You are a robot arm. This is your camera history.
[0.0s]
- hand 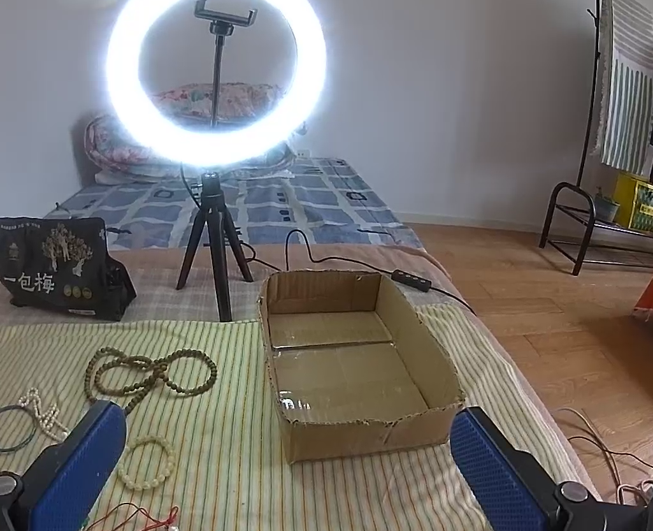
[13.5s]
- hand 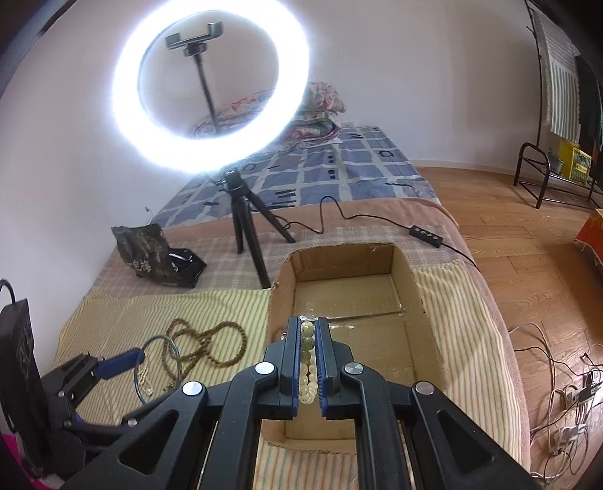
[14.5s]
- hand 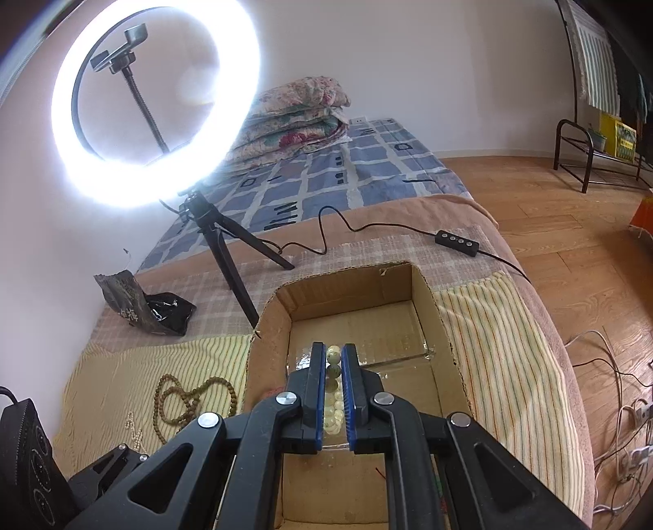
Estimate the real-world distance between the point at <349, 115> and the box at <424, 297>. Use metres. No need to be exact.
1.40
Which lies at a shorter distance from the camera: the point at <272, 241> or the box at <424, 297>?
box at <424, 297>
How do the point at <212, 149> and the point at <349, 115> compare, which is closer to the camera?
point at <212, 149>
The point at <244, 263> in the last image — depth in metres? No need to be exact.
0.46
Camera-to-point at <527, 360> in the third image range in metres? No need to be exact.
0.19
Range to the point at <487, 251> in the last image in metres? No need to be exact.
0.31
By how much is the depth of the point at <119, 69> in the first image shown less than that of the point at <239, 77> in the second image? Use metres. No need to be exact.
0.77
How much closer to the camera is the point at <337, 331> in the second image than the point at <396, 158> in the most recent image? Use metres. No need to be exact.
0.39
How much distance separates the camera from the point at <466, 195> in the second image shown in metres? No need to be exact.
1.09
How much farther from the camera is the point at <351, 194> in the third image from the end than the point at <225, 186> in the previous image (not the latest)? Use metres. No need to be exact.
0.89
